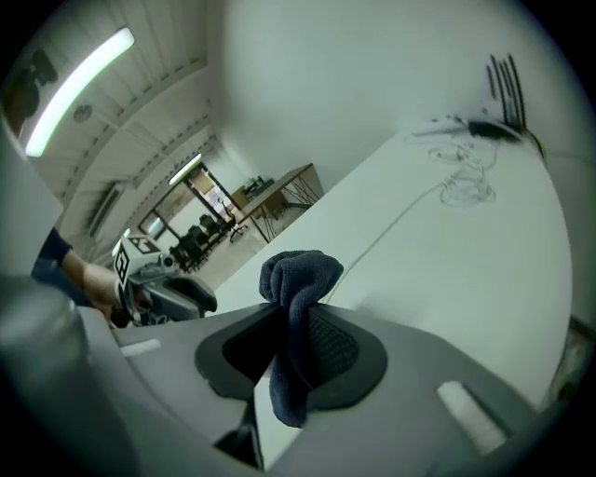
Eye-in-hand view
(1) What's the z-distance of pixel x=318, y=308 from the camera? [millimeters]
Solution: approximately 91 mm
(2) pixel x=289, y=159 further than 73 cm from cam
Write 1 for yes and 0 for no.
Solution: 1
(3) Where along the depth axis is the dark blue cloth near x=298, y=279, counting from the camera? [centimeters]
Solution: approximately 10 cm
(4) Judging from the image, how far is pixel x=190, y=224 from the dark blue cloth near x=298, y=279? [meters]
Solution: approximately 5.00 m
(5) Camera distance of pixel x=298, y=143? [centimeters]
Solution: approximately 127 cm
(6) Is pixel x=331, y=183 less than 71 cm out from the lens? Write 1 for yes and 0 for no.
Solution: 0
